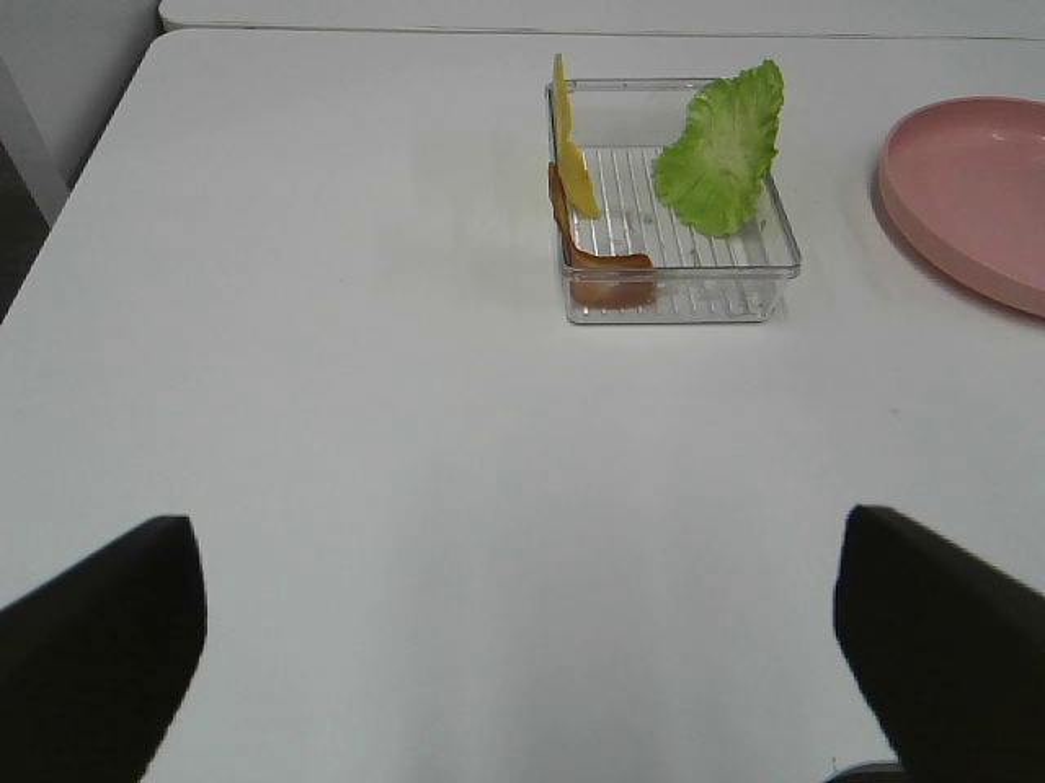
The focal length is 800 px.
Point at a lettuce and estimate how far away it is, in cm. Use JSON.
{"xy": [712, 170], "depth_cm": 51.3}
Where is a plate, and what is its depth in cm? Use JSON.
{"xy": [964, 162], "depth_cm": 57.7}
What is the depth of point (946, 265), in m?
0.493
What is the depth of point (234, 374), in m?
0.442
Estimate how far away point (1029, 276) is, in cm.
50.4
